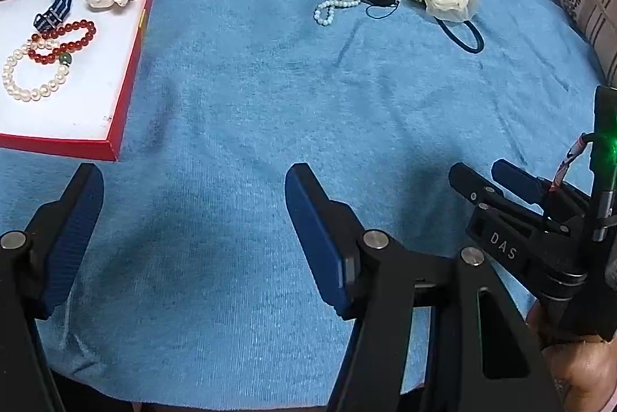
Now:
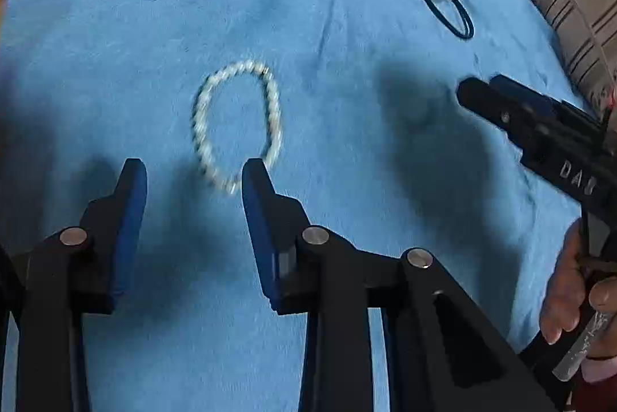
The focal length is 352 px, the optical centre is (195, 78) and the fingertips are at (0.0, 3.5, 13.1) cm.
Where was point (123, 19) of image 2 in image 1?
[217, 37]
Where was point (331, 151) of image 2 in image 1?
[338, 114]
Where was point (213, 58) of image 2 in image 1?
[268, 59]
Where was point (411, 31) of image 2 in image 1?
[420, 47]
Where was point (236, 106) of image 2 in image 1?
[278, 85]
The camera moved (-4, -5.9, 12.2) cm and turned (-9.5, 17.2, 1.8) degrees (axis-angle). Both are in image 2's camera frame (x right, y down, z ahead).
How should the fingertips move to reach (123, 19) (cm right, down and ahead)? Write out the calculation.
In image 1: (217, 37)
Lens distortion: small
Without the rotation = (217, 37) rotated by (9.5, -17.2, -1.8) degrees = (106, -25)
Parallax in y = -25 - 19 = -44 px
Pixels from centre = -25 - 78 = -103 px
Depth = (focal length × move down - pixels from centre × move ahead) / parallax = (352 × (-5.9) - (-103) × 12.2) / (-44) = (-2076.8 - (-1256.6)) / (-44) = -820.2 / (-44) = 18.6 cm
Right of the camera = (x - centre x) × depth / focal length = (123 - 195) × 18.6 / 352 = -3.8 cm
Down from the camera = (y - centre y) × depth / focal length = (19 - 78) × 18.6 / 352 = -3.1 cm
Offset = (right, down, depth) - fingertips = (-3.8, -3.1, 18.6) - (0.0, 3.5, 13.1) = (-3.8, -6.6, 5.5) cm
Would closing now pinch that exact spot? no
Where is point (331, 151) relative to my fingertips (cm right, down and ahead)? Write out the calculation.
In image 1: (338, 114)
Lens distortion: small
Without the rotation = (338, 114) rotated by (9.5, -17.2, -1.8) degrees = (225, 52)
Parallax in x = 225 - 331 = -106 px
Pixels from centre = 225 - 195 = 30 px
Depth = (focal length × move right - pixels from centre × move ahead) / parallax = (352 × (-4) - 30 × 12.2) / (-106) = (-1408 - 366) / (-106) = -1774 / (-106) = 16.7 cm
Right of the camera ≈ 7.0 cm
Down from the camera ≈ 3.7 cm
Offset = (right, down, depth) - fingertips = (7.0, 3.7, 16.7) - (0.0, 3.5, 13.1) = (7.0, 0.2, 3.6) cm
Would closing now pinch that exact spot? no
